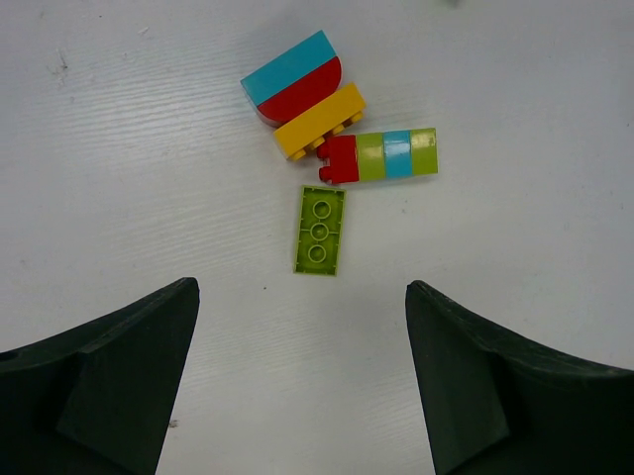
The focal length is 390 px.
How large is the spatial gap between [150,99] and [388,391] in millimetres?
291

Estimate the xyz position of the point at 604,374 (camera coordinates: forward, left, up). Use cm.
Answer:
(5.9, -4.5, -2.0)

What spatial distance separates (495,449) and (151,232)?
261mm

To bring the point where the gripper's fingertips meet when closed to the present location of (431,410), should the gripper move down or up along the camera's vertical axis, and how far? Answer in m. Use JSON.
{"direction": "down", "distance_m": 0.033}

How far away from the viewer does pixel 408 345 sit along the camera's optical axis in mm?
319

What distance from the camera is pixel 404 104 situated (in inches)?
11.46

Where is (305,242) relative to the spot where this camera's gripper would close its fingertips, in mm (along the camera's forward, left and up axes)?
(135, 0, 17)

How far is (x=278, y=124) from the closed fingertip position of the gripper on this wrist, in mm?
148

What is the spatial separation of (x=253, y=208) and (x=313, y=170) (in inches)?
2.08

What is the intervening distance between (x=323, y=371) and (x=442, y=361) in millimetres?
220

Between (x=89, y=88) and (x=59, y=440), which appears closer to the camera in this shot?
(x=59, y=440)

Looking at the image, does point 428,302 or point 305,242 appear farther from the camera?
point 305,242

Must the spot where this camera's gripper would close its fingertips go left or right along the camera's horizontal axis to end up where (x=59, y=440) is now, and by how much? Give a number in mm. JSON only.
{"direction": "left", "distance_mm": 41}

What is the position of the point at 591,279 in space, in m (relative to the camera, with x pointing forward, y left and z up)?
(0.331, -0.241, -0.031)

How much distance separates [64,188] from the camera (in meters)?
0.270

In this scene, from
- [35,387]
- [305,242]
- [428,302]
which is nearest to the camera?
[35,387]

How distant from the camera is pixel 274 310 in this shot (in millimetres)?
300

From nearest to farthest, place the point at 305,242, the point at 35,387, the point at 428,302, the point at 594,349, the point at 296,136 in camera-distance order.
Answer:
the point at 35,387 → the point at 428,302 → the point at 296,136 → the point at 305,242 → the point at 594,349

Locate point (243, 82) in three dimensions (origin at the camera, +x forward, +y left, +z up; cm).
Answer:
(24.7, 4.5, 10.3)

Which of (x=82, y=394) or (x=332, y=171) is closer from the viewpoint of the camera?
(x=82, y=394)

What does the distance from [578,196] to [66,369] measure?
1.210 feet

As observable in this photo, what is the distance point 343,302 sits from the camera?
1.005ft

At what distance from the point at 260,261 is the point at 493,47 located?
0.243 m

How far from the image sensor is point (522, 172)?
0.310 meters

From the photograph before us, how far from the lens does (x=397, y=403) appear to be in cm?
32.5

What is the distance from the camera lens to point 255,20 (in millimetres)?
270

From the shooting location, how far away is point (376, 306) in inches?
12.22
